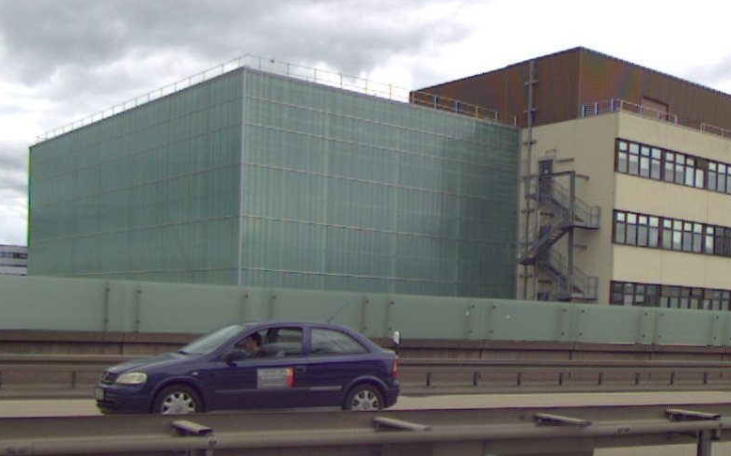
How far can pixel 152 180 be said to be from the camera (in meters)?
58.4

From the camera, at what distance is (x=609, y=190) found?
5735cm

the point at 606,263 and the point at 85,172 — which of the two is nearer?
the point at 606,263

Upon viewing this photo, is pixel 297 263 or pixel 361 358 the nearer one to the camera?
pixel 361 358

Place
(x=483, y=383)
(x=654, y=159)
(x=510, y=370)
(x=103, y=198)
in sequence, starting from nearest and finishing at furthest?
1. (x=483, y=383)
2. (x=510, y=370)
3. (x=654, y=159)
4. (x=103, y=198)

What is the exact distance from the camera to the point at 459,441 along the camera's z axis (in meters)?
6.24

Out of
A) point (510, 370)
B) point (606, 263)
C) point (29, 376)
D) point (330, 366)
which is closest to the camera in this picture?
point (330, 366)

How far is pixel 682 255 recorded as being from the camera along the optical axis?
61.9 metres

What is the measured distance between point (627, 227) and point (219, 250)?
111 ft

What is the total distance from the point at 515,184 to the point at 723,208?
49.4 feet

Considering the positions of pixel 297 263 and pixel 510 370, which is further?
pixel 297 263

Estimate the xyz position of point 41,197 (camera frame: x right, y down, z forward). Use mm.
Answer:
(-25428, -2194, 73955)

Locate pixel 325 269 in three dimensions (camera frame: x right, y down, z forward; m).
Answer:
(-2.31, 2.37, 53.71)

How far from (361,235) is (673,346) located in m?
30.2

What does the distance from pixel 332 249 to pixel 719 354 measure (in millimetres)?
30727

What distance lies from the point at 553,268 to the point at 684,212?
999cm

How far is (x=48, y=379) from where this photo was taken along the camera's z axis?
17.5 meters

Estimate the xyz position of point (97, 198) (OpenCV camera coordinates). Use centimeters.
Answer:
(-1866, -190, 6547)

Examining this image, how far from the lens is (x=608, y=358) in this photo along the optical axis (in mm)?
23719

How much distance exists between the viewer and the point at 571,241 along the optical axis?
59237 millimetres

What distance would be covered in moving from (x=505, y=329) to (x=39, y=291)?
11.6m

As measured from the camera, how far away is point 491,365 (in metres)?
23.4

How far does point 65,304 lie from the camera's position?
18.5 metres
